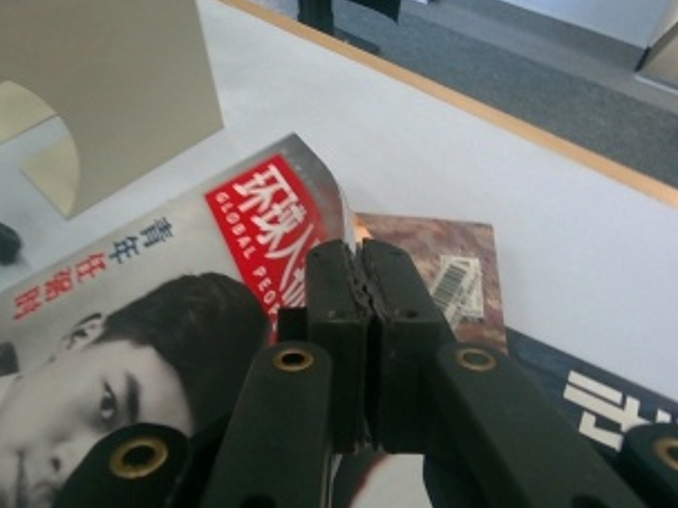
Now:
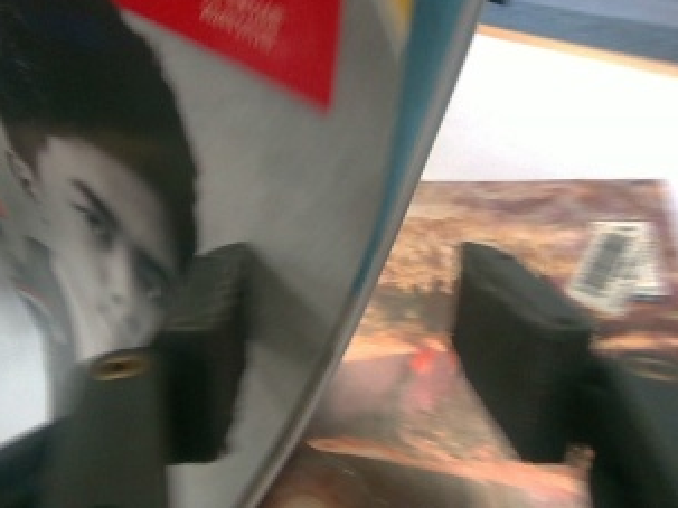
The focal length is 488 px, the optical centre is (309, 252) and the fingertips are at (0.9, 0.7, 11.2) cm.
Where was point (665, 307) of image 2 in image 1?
[484, 327]
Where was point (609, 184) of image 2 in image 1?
[455, 225]
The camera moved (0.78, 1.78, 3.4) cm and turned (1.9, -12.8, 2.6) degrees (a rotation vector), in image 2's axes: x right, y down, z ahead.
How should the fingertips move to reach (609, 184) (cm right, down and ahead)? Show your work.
In image 1: (455, 225)
Lens distortion: small
Without the rotation = (455, 225) rotated by (-1.9, 12.8, -2.6) degrees = (583, 230)
Parallax in y = 230 - 184 = 46 px
Pixels from centre = 230 - 252 = -22 px
Depth = (focal length * move down - pixels from centre * move ahead) / parallax = (488 * 1.78 - (-22) * 3.4) / 46 = (868.64 - (-74.8)) / 46 = 943.44 / 46 = 20.5 cm
Right of the camera = (x - centre x) * depth / focal length = (609 - 309) * 20.5 / 488 = 12.6 cm
Down from the camera = (y - centre y) * depth / focal length = (184 - 252) * 20.5 / 488 = -2.9 cm
From the fingertips = (right, down, depth) - fingertips = (12.6, -2.9, 20.5) - (0.9, 0.7, 11.2) = (11.7, -3.6, 9.3) cm
If I closed now, would that point be between the fingertips? no
